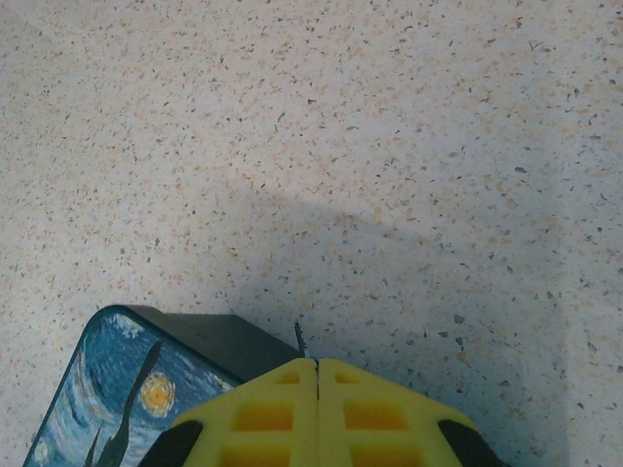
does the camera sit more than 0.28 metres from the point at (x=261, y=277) No.
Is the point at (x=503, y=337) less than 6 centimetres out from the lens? No.
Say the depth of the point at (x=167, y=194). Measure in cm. Somewhere near 23.0 centimetres.
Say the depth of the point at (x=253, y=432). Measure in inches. I'd say 2.4 inches.
